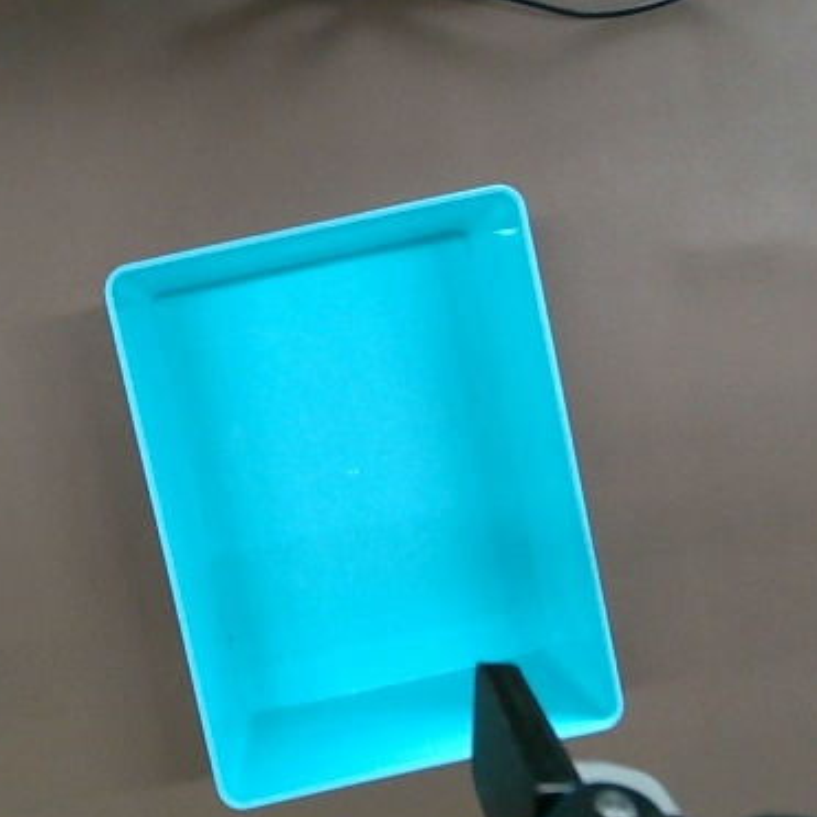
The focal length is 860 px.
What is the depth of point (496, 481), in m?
0.583
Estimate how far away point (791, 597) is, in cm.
58.9
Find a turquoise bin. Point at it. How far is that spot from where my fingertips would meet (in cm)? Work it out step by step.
Where the fingertips would meet: at (230, 681), depth: about 16.4 cm
Turquoise bin: at (349, 406), depth: about 58.2 cm
Ahead = object depth - fingertip depth = 58.2 - 16.4 = 41.8 cm
Right of the fingertips: about 5.3 cm
Down from the fingertips: about -3.6 cm
Total distance = sqrt(ahead^2 + right^2 + down^2) = sqrt(41.8^2 + 5.3^2 + (-3.6)^2) = 42.3 cm
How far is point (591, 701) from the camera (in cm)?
51.2
